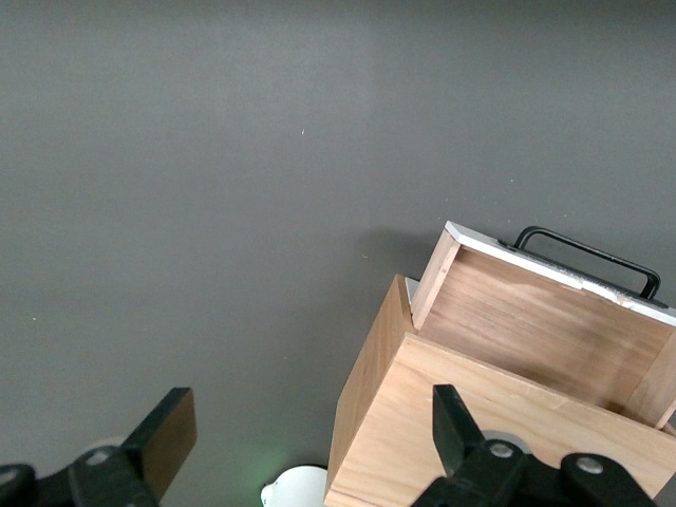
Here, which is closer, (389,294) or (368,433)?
(368,433)

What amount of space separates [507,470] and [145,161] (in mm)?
656

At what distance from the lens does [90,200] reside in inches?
25.58

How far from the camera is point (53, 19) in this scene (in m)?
0.574

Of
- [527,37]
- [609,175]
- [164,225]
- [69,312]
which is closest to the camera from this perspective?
[527,37]

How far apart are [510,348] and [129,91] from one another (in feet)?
2.101

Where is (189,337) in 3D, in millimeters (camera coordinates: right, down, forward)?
(-263, 138, 708)

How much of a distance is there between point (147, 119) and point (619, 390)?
747mm

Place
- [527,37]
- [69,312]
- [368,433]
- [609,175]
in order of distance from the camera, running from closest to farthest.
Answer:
[368,433] < [527,37] < [609,175] < [69,312]

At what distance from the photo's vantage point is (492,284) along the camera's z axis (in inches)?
19.75

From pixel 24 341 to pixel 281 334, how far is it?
0.481 metres

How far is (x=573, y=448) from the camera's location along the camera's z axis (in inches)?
17.68

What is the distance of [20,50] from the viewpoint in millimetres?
590

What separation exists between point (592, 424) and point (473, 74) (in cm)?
45.0

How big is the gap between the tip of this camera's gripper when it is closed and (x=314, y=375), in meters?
0.564

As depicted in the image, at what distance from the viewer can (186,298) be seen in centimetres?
68.6

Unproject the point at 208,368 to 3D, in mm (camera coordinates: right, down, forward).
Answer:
(-235, 195, 724)

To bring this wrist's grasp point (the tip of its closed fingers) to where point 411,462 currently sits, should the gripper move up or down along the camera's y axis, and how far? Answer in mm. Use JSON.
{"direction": "down", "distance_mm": 179}

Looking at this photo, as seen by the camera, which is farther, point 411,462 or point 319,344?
point 319,344

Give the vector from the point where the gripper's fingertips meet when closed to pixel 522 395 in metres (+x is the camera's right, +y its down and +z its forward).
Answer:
(0.205, 0.086, 0.274)

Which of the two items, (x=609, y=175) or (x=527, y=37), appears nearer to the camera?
(x=527, y=37)

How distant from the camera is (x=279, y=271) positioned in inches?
25.90

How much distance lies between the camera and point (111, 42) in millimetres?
576

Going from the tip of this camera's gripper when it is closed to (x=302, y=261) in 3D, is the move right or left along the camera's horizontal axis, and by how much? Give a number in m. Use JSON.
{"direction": "left", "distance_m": 0.051}

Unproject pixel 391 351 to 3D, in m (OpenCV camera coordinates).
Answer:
(0.058, 0.107, 0.472)

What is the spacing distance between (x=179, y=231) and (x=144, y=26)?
11.57 inches

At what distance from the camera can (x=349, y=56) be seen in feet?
1.820
